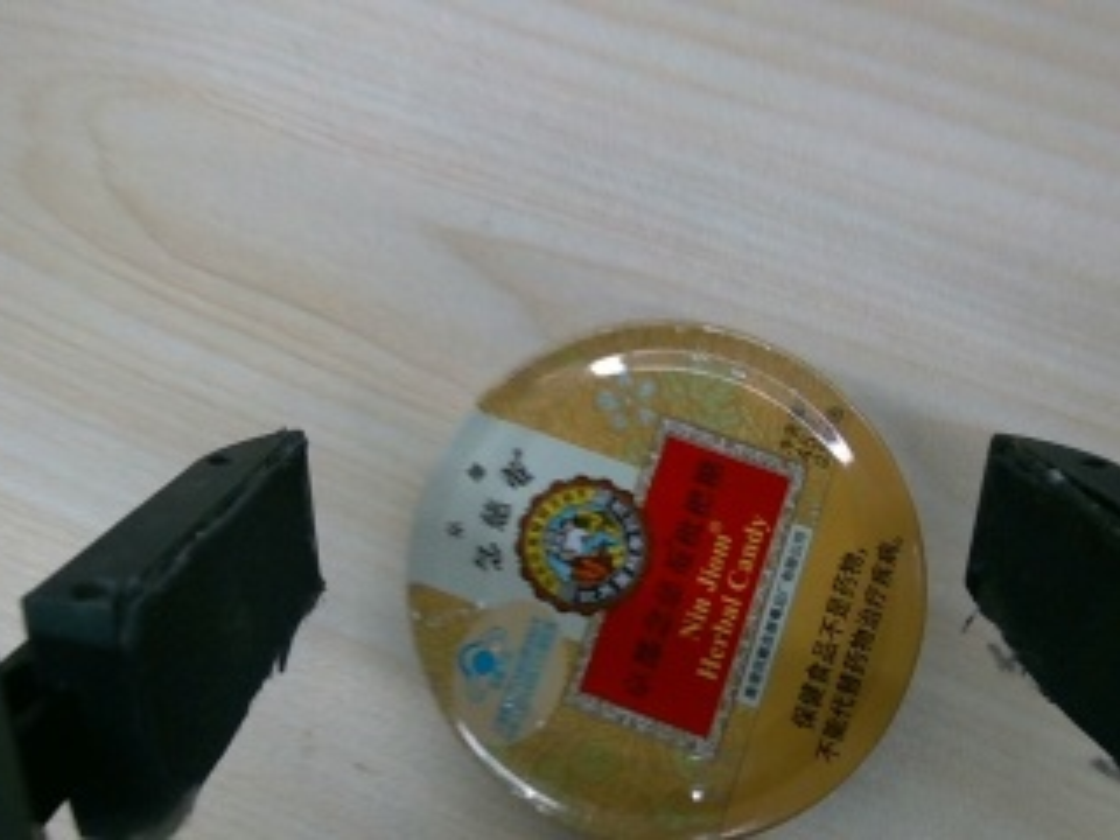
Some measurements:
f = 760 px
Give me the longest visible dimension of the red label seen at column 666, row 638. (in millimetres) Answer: 36 mm
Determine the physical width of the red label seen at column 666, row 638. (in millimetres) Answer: 15 mm
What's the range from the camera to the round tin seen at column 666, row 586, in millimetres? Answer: 102 mm
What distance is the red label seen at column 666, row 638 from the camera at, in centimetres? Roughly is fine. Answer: 10 cm
